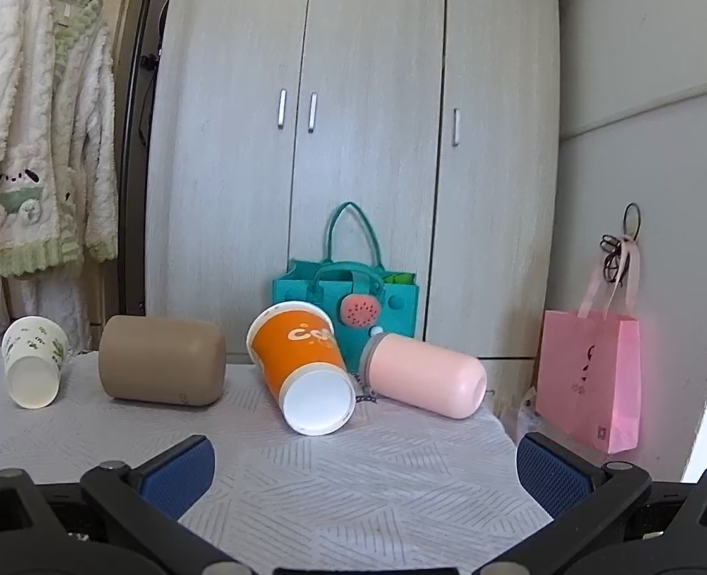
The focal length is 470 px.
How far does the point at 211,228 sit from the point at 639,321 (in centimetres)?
96.2

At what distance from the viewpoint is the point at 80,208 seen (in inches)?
37.47

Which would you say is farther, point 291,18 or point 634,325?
point 291,18

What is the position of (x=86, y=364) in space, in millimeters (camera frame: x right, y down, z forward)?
(-294, 78, 454)

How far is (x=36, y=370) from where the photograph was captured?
33.7cm

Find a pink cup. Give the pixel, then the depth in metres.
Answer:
(426,372), 0.419 metres

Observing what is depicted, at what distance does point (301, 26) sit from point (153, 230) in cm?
61.3

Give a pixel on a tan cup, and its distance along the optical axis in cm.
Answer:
[161,359], 36.8 cm

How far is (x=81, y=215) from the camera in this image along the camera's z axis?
959 millimetres

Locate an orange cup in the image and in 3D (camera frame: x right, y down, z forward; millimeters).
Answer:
(303, 372), at (-38, 65, 354)

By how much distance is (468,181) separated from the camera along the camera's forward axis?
1.154m

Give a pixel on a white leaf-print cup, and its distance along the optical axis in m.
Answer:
(31, 359), 0.333 m

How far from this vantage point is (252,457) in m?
0.317

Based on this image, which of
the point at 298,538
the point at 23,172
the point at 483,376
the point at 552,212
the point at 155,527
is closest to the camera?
the point at 155,527

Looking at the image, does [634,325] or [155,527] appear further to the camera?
[634,325]

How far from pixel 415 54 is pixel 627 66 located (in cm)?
52.2

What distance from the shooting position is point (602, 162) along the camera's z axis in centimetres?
101.0

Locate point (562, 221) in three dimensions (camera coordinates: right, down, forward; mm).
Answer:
(572, -190, 1200)

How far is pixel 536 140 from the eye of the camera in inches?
45.93

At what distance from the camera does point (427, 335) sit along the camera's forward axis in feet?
3.927

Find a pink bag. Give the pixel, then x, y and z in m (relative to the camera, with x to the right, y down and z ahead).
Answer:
(591, 379), at (0.483, 0.178, 0.858)

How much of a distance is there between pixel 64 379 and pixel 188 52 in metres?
0.895

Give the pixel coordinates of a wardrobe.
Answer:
(358, 114)
